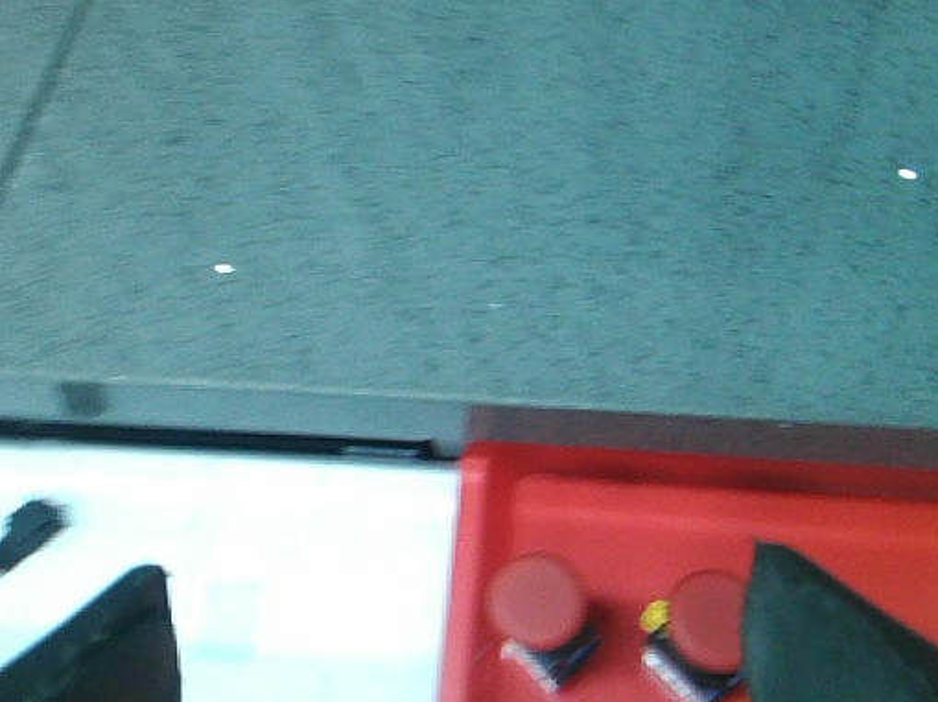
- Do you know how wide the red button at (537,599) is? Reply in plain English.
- Maybe 1.5 in.
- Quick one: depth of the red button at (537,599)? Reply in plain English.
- 13.7 in or so.
